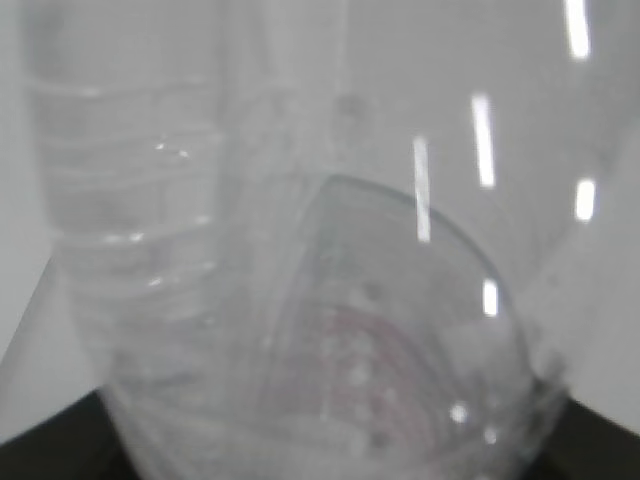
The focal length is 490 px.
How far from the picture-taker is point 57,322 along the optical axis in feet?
1.571

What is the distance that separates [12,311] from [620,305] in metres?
0.522

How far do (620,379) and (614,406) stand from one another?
0.020 meters

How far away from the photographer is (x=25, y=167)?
1.477 feet

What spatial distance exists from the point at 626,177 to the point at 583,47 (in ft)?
0.447

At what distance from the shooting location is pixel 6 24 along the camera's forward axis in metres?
0.408

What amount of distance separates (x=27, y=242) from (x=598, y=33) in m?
0.573

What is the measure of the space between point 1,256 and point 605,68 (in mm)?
570

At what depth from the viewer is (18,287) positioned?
0.459 meters

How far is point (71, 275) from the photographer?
1.536 feet

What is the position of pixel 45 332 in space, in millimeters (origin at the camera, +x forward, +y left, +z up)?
(474, 265, -106)

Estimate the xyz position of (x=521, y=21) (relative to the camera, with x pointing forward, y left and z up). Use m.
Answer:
(0.470, -0.189, 0.190)

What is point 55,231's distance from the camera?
492 millimetres

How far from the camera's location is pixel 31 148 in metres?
0.456

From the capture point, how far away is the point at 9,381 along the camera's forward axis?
0.450 meters

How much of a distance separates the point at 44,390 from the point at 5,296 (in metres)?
0.092

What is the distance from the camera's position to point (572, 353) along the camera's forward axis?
0.387 m

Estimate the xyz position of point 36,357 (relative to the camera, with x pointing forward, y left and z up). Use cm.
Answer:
(46.2, 26.7, -12.7)
